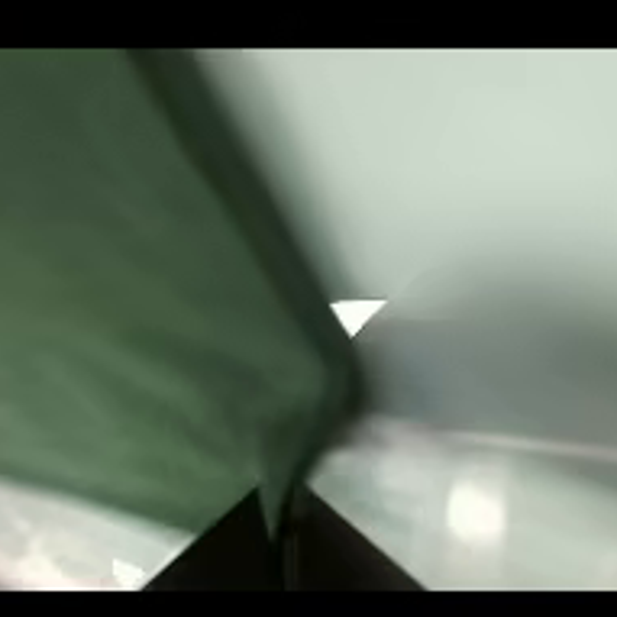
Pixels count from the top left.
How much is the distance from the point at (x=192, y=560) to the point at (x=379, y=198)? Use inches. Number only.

3.0

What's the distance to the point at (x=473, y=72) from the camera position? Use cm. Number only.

10.6

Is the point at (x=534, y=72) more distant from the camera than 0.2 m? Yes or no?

No

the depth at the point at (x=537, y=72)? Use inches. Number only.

4.0

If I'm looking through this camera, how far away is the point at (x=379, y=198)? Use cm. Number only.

12.6

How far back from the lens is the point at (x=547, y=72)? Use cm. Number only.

10.1

